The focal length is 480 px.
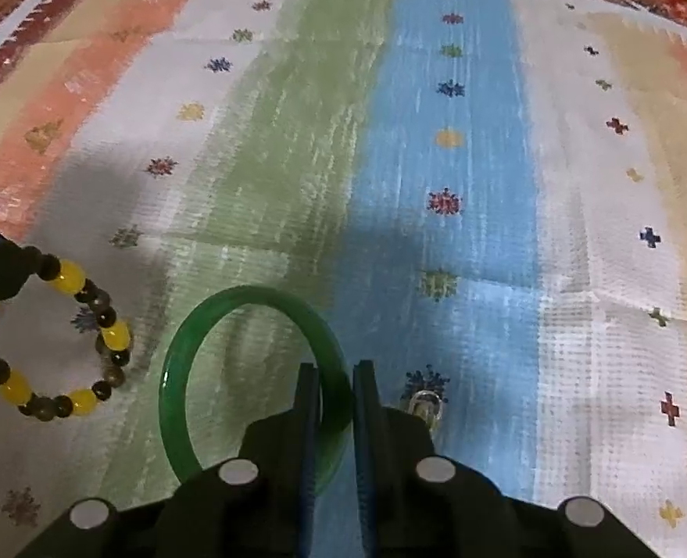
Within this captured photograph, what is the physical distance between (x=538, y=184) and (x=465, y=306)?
0.357ft

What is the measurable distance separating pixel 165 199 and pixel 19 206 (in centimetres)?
12.4

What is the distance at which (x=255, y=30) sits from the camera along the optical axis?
396 mm

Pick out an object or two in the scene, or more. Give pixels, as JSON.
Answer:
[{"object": "beaded bracelet", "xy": [57, 338]}, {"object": "green bangle", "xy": [254, 382]}]

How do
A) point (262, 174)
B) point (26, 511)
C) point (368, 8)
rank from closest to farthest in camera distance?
point (26, 511), point (262, 174), point (368, 8)

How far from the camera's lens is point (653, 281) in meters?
0.26

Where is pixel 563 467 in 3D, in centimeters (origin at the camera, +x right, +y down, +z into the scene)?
(10.7, 9.3, 20.4)

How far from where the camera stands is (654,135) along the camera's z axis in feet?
1.07

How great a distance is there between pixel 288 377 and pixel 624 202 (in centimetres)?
24.8

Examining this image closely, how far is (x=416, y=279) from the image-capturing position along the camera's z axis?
262mm

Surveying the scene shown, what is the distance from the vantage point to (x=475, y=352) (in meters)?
0.24

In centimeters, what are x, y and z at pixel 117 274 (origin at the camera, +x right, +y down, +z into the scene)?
(-13.5, -0.2, 26.5)

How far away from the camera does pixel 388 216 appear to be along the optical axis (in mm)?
285

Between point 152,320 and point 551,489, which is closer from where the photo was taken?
point 551,489

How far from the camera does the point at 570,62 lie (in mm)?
376

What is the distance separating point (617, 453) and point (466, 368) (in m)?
0.10

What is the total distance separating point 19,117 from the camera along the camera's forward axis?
1.146 feet

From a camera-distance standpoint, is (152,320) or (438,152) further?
(438,152)
